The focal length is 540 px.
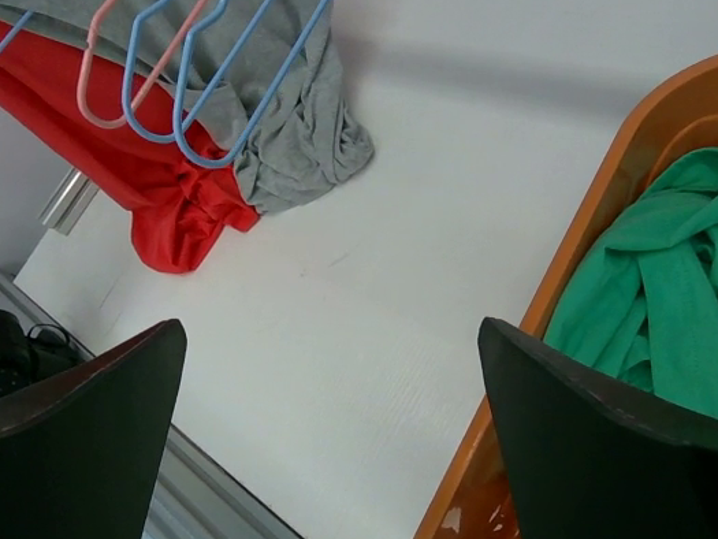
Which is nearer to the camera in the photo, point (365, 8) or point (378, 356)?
point (378, 356)

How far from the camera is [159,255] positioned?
2.031ft

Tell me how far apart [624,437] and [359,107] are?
1.902ft

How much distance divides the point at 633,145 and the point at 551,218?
0.585 feet

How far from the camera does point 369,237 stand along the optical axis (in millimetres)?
539

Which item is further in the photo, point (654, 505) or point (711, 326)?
point (711, 326)

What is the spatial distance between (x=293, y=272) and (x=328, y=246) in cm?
4.7

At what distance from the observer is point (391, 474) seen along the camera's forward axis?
43.9 cm

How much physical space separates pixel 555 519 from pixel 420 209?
440mm

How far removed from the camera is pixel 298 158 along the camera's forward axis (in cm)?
57.0

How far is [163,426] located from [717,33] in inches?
21.88

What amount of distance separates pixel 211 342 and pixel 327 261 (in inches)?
6.13

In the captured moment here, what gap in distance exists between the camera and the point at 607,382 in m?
0.099

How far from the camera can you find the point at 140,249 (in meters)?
0.640

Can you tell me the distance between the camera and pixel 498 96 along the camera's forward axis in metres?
0.544

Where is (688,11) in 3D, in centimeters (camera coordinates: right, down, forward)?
(30.0, -23.5, 49.5)

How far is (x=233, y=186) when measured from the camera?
60.1 centimetres

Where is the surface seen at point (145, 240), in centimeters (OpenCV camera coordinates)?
(-25.9, -3.6, 63.4)

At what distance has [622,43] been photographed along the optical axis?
1.672 ft

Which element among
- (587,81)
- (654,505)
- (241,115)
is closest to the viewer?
(654,505)

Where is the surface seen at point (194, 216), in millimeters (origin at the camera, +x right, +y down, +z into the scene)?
(-193, -62, 616)

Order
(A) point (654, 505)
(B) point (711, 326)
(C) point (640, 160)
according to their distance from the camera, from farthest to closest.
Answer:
(C) point (640, 160)
(B) point (711, 326)
(A) point (654, 505)
